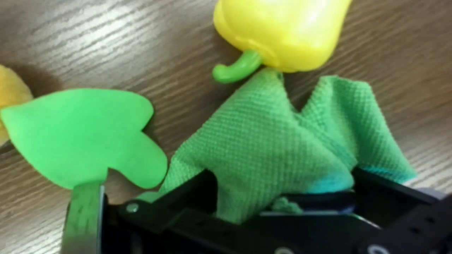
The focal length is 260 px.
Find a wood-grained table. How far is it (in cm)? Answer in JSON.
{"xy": [169, 24], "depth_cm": 12.6}
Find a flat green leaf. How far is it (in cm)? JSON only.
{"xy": [77, 130], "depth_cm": 11.4}
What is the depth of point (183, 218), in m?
0.094
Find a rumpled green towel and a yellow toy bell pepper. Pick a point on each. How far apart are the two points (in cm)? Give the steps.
Rumpled green towel: at (261, 148), depth ≈ 11.8 cm
Yellow toy bell pepper: at (285, 31), depth ≈ 10.6 cm
Gap across the image ≈ 5.0 cm
Depth gap = 11.8 − 10.6 = 1.2 cm
Total distance = √(gap across the image² + depth gap²) = √(5.0² + 1.2²) = 5.1 cm
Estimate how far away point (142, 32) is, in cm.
12.7
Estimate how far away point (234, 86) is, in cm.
13.5
